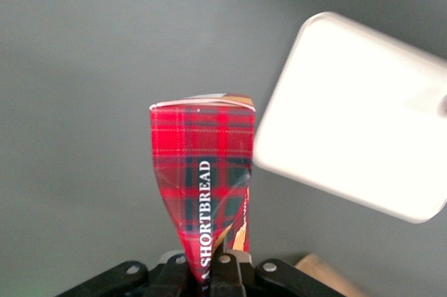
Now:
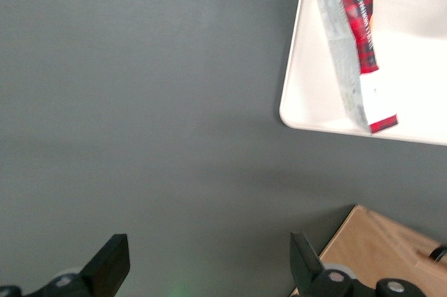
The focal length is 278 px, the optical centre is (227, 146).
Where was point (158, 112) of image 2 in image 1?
[126, 119]
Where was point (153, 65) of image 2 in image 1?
[133, 71]
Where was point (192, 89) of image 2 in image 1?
hidden
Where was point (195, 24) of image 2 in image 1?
[185, 44]
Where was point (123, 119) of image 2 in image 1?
[88, 116]
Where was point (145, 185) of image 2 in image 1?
[93, 189]
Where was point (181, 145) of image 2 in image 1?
[142, 158]
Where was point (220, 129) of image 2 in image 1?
hidden
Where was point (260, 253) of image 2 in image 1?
hidden
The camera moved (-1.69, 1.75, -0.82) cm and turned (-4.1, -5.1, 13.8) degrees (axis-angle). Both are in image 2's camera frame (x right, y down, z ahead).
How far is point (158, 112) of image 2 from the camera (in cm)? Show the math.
Same point in image 1: (126, 119)
Lens distortion: small
Corrected for the turn = (126, 119) rotated by (4.1, 5.1, -13.8) degrees = (147, 122)
Parallax in x = 147 - 158 = -11 px
Pixels from centre = 147 - 227 = -80 px
Depth = (focal length * move right - pixels from centre * move ahead) / parallax = (278 * (-1.69) - (-80) * (-0.82)) / (-11) = (-469.82 - 65.6) / (-11) = -535.42 / (-11) = 48.7 cm
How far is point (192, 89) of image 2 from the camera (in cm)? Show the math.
Same point in image 1: hidden, so can't triangulate
Estimated depth ~ 47.5 cm
